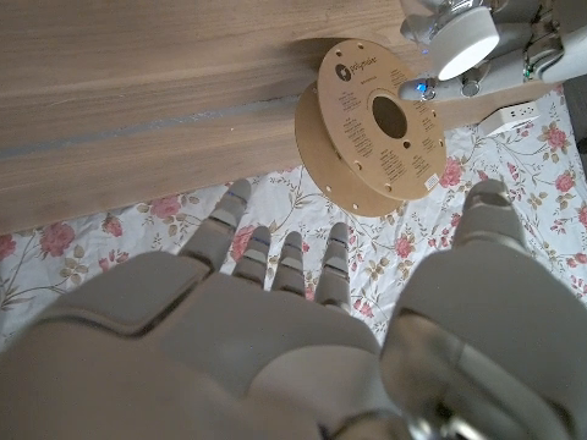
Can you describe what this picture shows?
A grey robot hand reaches towards a brown spool by a wooden surface and a floral cloth, with another robot hand at the upper right.
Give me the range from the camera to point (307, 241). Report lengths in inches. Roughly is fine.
26
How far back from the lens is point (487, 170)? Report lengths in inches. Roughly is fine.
30
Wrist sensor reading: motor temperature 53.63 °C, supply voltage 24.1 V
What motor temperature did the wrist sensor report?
53.63 °C
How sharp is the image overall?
It is somewhat soft, and the nearest parts of the robot hand look blurry.
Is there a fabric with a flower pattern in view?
Yes, there is.
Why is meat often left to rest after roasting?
Resting lets the juices settle so that less is lost when the meat is cut.
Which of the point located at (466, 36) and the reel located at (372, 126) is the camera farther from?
reel
